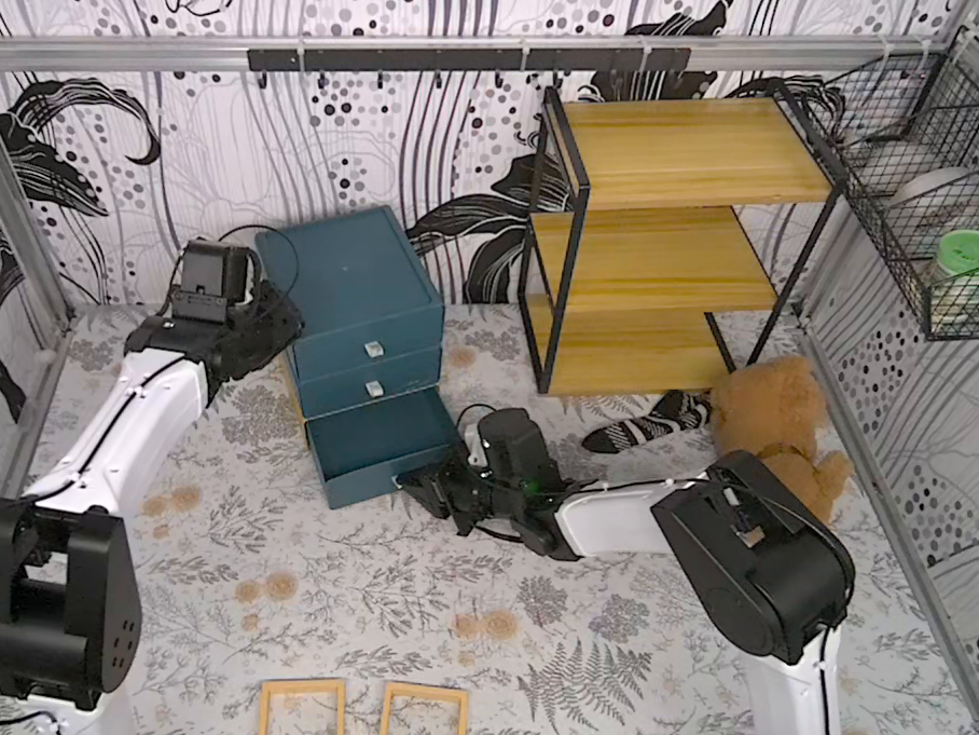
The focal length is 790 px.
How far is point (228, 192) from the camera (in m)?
1.111
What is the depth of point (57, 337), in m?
1.261
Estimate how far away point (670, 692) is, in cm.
86.0
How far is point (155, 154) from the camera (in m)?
1.066
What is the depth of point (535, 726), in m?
0.840
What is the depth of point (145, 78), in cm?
98.1
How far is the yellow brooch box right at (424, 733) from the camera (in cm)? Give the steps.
Endpoints: (380, 733), (468, 733)
Actual size ≈ 9.3 cm
Apparent size = 468 - 380 = 88 px
Distance = focal length * actual size / apparent size = 790 * 9.3 / 88 = 83.5 cm
